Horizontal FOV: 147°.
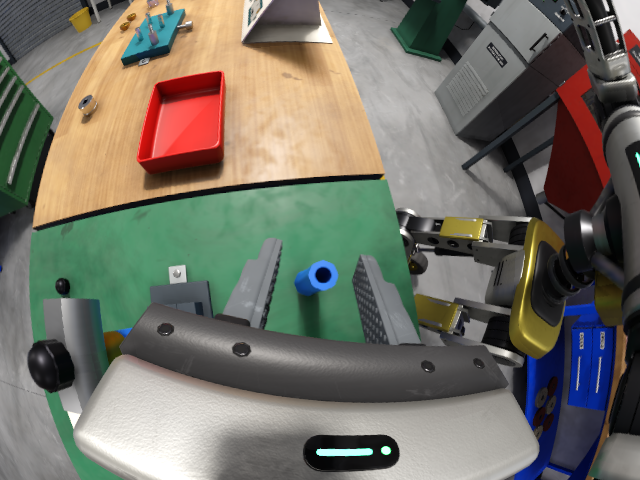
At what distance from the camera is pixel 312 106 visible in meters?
0.364

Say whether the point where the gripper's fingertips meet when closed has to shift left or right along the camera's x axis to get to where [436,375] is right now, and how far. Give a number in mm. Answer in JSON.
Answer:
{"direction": "right", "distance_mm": 33}

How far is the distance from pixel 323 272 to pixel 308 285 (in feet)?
0.062

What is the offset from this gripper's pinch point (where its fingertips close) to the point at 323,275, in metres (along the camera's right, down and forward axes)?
(0.004, 0.021, 0.081)

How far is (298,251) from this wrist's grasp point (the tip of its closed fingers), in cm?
15.6

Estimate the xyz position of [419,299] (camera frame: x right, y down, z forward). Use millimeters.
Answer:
(236, 141, 547)

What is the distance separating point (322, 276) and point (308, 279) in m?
0.035

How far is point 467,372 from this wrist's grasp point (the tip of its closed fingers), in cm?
10.8

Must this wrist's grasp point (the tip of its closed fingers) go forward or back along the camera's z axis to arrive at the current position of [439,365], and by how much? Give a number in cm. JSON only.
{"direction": "back", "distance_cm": 9.2}

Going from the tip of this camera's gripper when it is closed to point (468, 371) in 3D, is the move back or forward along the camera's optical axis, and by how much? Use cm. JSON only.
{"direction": "back", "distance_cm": 9.4}

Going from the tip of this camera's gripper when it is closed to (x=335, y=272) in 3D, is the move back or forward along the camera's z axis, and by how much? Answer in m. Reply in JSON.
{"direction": "forward", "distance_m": 0.053}

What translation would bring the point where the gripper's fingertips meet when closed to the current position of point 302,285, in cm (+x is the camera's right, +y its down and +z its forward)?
(-1.7, 3.4, 10.4)

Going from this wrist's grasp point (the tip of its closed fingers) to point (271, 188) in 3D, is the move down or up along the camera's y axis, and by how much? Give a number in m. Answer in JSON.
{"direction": "up", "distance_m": 0.080}

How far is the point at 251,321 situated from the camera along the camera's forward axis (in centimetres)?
8.1

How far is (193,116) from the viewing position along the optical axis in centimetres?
31.8

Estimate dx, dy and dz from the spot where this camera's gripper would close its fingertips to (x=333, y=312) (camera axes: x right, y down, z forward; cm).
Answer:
(1.7, 7.6, 14.4)

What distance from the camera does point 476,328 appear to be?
1.203 meters

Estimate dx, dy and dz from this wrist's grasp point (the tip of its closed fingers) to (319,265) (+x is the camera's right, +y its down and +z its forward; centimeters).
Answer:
(0.0, 0.8, 5.2)

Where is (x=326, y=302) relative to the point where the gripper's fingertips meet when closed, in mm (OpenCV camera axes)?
(9, 63, 145)

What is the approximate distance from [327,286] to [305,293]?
0.087 metres
